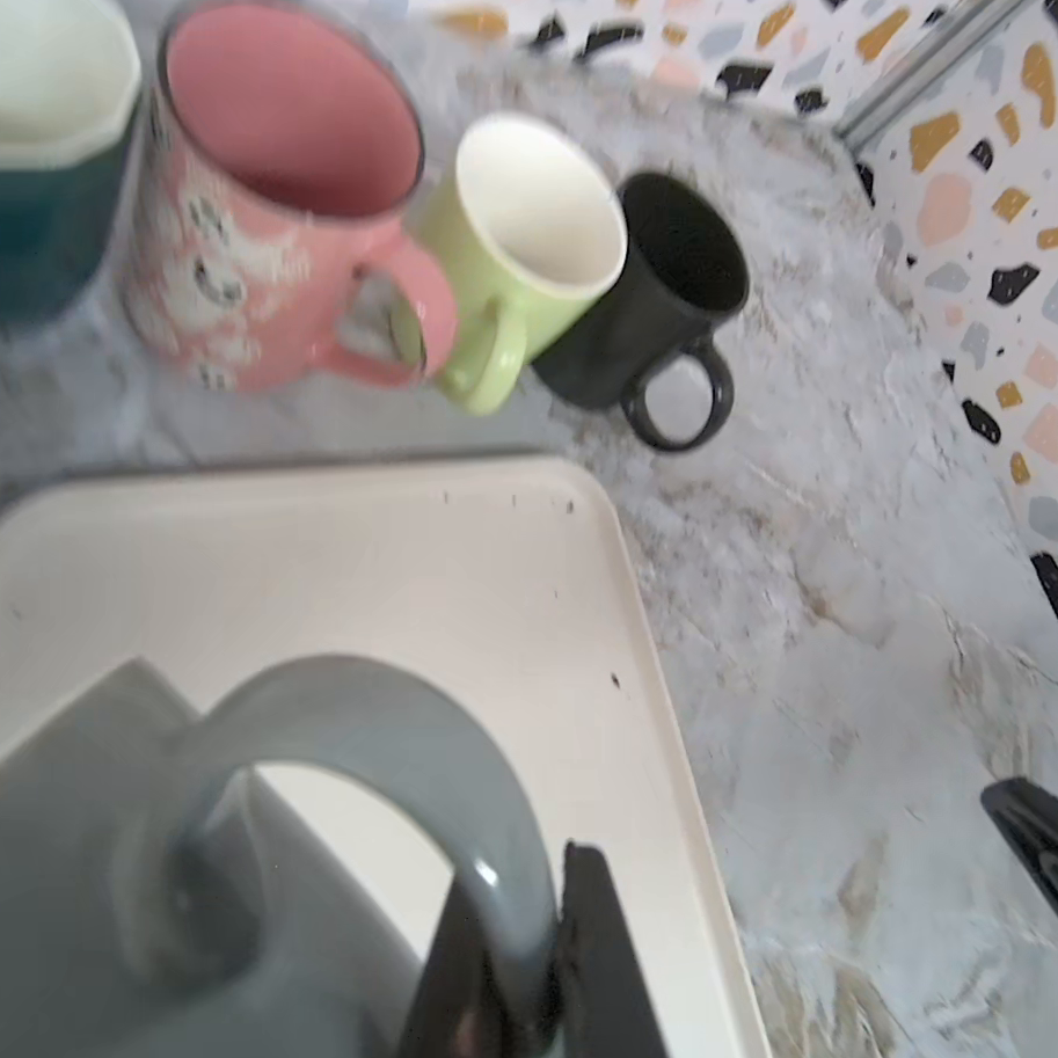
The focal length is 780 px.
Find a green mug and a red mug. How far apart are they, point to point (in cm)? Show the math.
Green mug: at (523, 201), depth ≈ 35.6 cm
Red mug: at (291, 147), depth ≈ 29.9 cm
Difference across the image ≈ 8.7 cm
Depth difference = 35.6 - 29.9 = 5.7 cm
Total distance = sqrt(difference across the image^2 + depth difference^2) = sqrt(8.7^2 + 5.7^2) = 10.4 cm
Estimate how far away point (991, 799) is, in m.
0.157
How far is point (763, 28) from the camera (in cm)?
63.3
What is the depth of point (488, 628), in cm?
35.1
